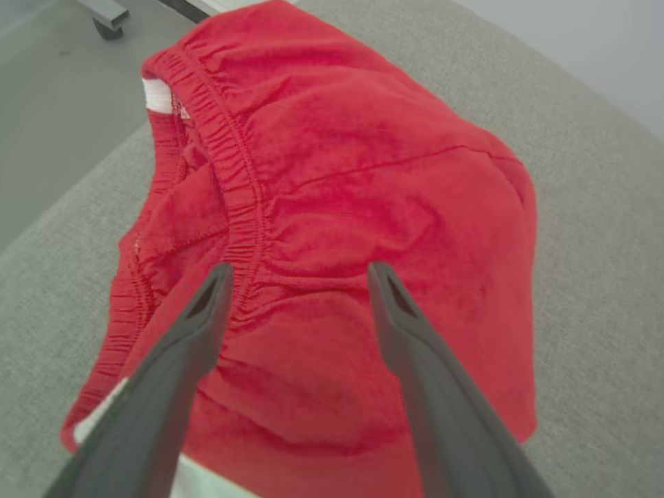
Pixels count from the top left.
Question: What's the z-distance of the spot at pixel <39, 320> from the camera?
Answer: approx. 14.2cm

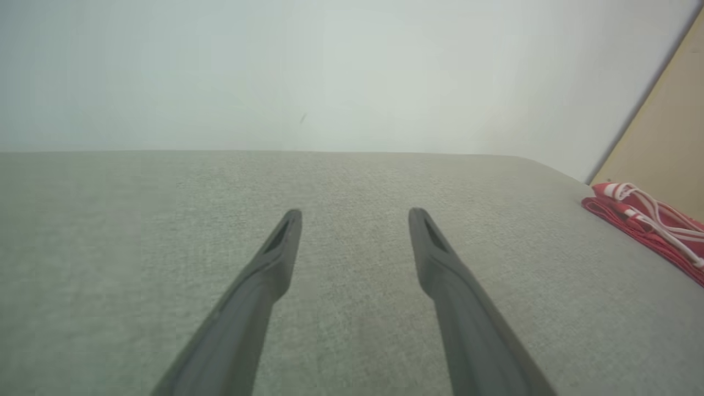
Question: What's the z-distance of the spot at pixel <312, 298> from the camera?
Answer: approx. 12.7cm

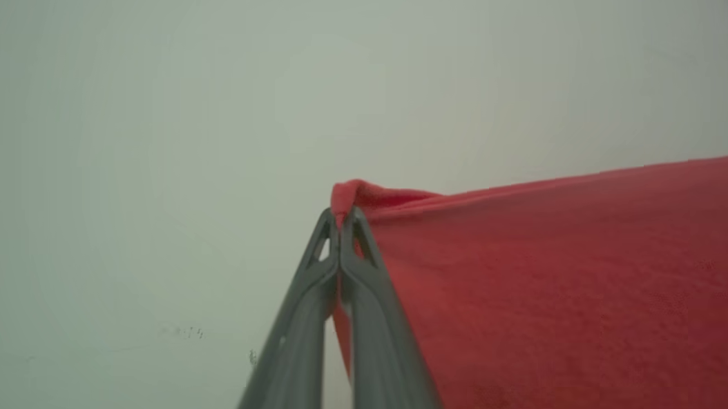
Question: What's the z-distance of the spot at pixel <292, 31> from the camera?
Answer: approx. 42.4cm

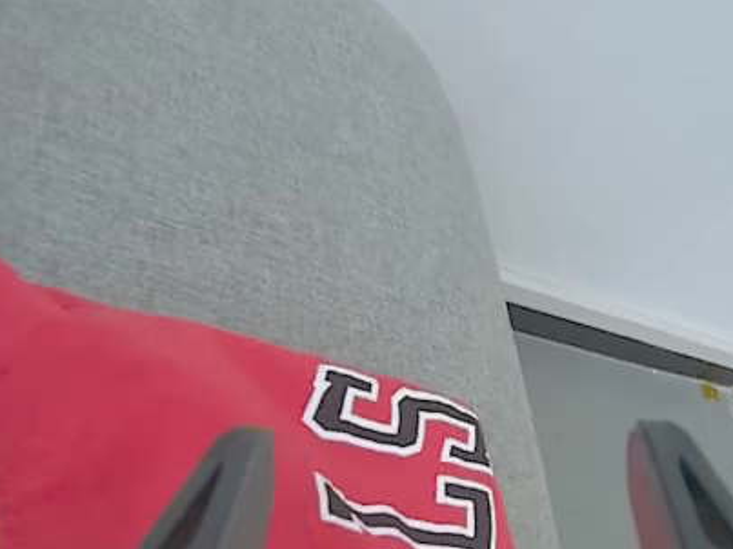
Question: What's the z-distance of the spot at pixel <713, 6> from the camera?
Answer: approx. 56.0cm

